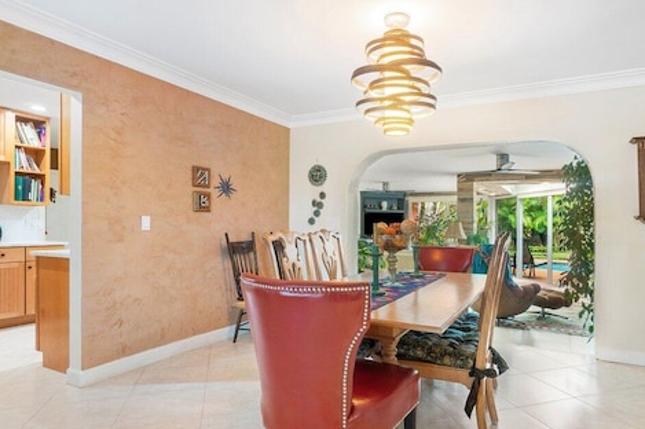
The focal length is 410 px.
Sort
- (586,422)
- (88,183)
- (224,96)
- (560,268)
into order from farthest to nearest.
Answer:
(560,268) > (224,96) > (88,183) > (586,422)

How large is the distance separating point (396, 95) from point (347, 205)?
8.31 feet

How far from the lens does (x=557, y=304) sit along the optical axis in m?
4.67

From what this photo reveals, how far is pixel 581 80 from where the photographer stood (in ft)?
11.4

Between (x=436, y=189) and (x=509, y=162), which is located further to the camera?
(x=436, y=189)

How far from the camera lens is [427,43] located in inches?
117

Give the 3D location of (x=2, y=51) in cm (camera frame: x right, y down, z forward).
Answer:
(-191, -97, 271)

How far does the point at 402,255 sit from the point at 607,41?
6.00 m

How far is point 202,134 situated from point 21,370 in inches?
95.1

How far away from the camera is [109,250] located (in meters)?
3.22

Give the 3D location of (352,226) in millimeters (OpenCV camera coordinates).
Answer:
(371, 142, 4806)

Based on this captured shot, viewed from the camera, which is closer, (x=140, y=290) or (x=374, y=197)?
(x=140, y=290)

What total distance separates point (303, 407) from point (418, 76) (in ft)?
6.45

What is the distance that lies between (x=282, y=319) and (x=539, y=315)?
188 inches

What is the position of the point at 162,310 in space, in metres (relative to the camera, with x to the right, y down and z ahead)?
(-1.35, 0.82, 3.62)

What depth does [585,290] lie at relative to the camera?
367 cm

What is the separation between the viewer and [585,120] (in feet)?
11.5

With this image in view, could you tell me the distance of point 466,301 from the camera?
2185 mm

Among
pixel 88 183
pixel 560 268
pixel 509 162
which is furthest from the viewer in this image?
pixel 560 268

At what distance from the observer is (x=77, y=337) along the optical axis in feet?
10.0

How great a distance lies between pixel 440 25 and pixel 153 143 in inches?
95.6

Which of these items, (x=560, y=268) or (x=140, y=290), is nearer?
(x=140, y=290)

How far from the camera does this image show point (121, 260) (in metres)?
3.31
